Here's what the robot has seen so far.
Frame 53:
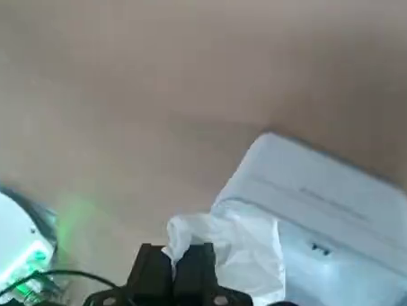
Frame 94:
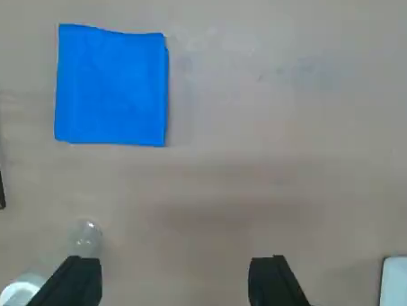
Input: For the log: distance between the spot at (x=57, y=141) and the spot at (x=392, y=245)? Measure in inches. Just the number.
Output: 24.5
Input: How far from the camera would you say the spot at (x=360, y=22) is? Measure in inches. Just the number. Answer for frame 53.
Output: 10.0
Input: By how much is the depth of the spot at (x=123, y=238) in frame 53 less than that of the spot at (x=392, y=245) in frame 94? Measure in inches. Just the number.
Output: 5.8
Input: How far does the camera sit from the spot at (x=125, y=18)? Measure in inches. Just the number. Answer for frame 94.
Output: 22.5
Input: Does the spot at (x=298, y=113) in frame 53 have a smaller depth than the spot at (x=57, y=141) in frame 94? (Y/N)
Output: Y
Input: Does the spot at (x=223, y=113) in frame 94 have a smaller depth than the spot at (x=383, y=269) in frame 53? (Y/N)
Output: N
